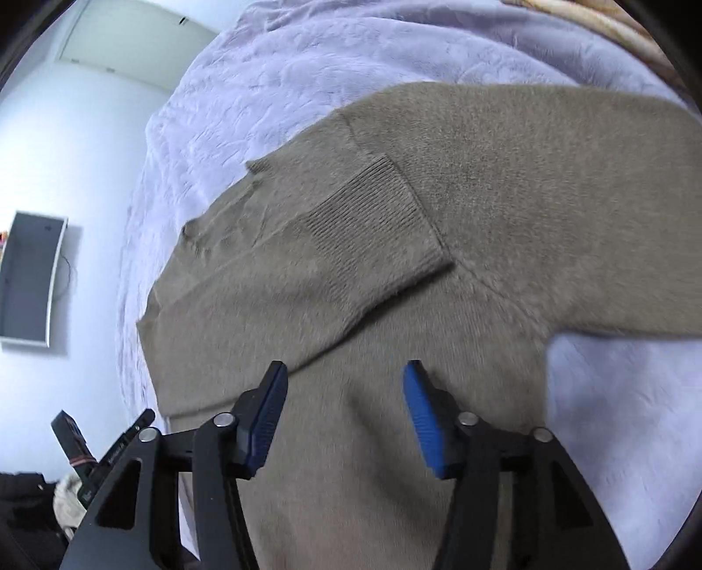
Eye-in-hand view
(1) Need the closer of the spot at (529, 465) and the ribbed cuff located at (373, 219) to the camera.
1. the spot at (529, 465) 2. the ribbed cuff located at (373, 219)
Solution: 1. the spot at (529, 465)
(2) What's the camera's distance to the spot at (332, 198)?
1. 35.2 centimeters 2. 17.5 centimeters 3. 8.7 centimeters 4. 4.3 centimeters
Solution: 2. 17.5 centimeters
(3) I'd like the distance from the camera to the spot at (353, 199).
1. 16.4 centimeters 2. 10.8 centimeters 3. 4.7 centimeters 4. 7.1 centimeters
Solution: 1. 16.4 centimeters
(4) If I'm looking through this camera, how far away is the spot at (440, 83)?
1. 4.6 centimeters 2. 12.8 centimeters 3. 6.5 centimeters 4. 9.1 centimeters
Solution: 2. 12.8 centimeters
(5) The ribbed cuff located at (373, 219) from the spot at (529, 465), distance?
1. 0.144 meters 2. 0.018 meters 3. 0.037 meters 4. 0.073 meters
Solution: 1. 0.144 meters
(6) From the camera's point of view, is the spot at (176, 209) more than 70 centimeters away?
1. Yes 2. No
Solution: 2. No
